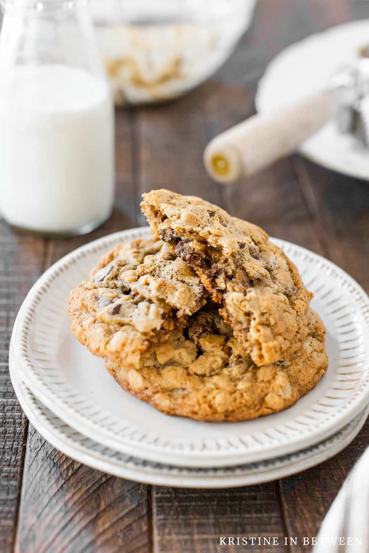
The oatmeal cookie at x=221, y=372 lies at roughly 41.8 centimeters from the camera.
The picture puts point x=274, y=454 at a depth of 38.8 centimeters.
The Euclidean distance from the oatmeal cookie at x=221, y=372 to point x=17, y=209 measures 22.9 centimeters.
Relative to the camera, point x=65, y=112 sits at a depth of 54.5 centimeters.
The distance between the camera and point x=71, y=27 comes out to 56.0 centimeters.
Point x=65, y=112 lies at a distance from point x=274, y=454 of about 26.5 centimeters.
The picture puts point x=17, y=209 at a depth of 58.5 centimeters.
